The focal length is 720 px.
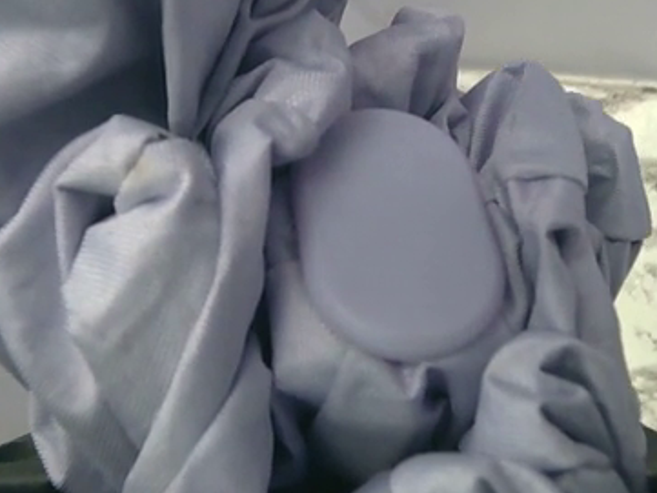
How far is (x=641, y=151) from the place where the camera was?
62.0 cm

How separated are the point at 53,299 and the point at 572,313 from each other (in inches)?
2.15

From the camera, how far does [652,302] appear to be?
0.544m

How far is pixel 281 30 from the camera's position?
8.6 centimetres

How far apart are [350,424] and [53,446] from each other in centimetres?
3.1

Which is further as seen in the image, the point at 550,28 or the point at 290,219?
the point at 550,28

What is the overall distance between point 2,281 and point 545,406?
0.056 meters

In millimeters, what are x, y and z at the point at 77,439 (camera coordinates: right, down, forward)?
(-25, 19, 74)

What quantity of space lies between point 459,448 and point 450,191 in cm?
2.9

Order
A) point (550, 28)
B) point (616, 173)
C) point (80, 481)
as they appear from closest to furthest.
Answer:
point (80, 481) < point (616, 173) < point (550, 28)

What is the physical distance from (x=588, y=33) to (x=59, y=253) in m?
0.670

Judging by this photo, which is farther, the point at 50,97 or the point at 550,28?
the point at 550,28

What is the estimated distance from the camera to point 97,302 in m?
0.070

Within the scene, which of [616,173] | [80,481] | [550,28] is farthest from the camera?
[550,28]

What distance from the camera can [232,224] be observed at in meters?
0.072

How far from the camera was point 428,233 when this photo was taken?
79 millimetres

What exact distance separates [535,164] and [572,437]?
3.4 centimetres

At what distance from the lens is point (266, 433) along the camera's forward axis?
0.071 meters

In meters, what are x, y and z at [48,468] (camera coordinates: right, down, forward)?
(-0.026, 0.021, 0.070)

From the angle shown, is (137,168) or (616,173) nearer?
(137,168)

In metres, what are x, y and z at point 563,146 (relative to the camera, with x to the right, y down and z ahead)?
(0.029, -0.013, 0.087)

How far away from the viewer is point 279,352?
0.245 feet

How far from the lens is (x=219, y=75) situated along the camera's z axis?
0.082 meters
